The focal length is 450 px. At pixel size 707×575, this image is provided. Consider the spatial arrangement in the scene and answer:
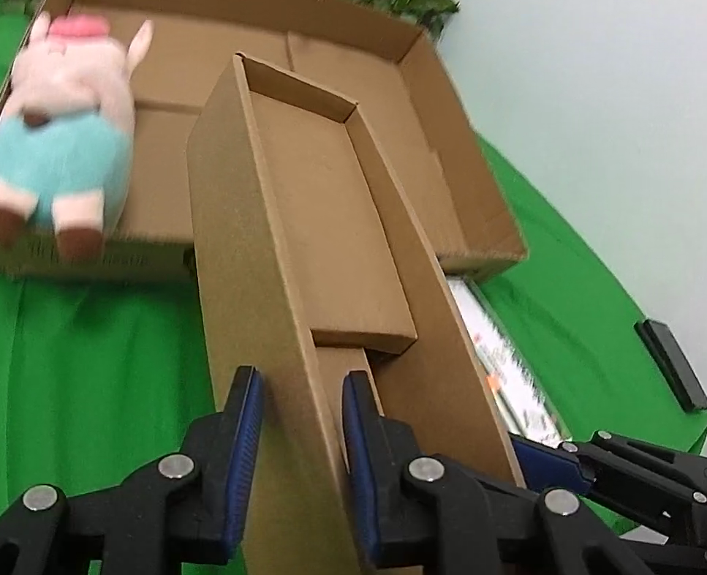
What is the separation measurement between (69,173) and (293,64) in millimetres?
340

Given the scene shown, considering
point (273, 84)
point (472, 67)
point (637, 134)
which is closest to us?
point (273, 84)

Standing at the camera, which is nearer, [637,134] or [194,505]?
[194,505]

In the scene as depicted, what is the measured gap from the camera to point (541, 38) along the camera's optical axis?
81.2 cm

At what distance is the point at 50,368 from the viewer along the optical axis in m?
0.216

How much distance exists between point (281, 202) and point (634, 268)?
0.735m

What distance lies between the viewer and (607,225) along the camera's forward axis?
28.70 inches

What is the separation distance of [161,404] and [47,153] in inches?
6.25

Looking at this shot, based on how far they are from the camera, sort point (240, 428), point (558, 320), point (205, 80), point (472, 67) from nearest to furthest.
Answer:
point (240, 428), point (205, 80), point (558, 320), point (472, 67)

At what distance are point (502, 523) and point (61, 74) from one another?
0.296 meters

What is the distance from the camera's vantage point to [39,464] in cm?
17.7

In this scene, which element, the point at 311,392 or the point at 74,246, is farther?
the point at 74,246

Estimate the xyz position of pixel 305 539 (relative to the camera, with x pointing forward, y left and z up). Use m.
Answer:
(0.097, 0.010, -0.061)

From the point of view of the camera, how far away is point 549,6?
77.8 centimetres

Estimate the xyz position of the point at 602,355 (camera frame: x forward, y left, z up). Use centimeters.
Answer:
(49.1, -30.8, -8.5)

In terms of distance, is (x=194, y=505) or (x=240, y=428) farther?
(x=240, y=428)

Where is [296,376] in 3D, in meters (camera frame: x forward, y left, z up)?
(0.109, 0.014, -0.022)

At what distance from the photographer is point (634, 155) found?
66.8cm

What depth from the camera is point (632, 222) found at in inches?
26.92

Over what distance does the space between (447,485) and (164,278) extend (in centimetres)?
26.3

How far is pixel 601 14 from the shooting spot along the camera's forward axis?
0.671 m

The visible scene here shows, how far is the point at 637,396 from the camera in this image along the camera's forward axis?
0.462 m
